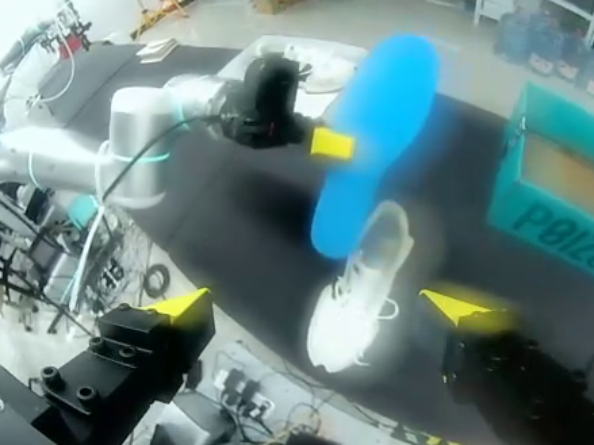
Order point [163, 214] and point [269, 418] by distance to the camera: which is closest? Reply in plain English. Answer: Should be point [163, 214].
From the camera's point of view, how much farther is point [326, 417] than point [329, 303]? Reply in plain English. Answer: Point [326, 417] sits 50.4 cm further back.
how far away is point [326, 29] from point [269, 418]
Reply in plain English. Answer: Around 288.5 cm.
